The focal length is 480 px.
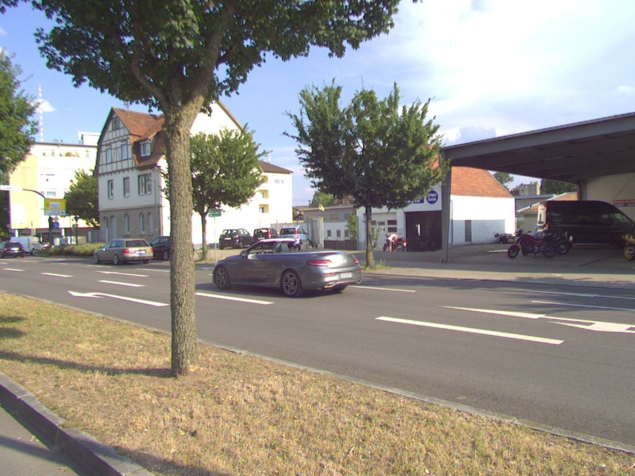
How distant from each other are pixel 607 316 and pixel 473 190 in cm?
2854

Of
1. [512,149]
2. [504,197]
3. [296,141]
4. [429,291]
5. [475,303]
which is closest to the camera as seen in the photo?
[475,303]

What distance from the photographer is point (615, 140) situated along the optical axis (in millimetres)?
19011

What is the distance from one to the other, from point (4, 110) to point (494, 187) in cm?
3495

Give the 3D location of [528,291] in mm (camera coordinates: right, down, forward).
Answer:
(5201, 1285, 11554)

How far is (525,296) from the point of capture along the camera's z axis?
10703 millimetres

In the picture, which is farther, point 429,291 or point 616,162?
point 616,162

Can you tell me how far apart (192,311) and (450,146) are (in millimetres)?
13761

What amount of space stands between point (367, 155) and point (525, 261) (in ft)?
26.8

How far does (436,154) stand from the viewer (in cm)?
1789

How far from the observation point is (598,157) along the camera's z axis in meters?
22.9

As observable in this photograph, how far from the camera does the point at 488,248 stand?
29.5m

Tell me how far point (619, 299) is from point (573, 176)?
953 inches

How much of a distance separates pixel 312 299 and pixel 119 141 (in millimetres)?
35422

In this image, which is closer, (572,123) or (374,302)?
(374,302)

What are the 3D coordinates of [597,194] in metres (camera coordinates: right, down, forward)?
(20.44, -3.05, 33.75)

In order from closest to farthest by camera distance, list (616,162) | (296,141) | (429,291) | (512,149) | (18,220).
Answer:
1. (429,291)
2. (512,149)
3. (296,141)
4. (616,162)
5. (18,220)

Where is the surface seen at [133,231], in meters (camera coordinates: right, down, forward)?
(-14.80, -0.50, 39.81)

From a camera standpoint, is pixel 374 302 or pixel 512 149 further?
pixel 512 149

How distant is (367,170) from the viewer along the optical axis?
1830cm

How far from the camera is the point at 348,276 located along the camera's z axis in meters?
10.4

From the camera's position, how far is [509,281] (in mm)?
13821

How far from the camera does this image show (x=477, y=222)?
3397cm
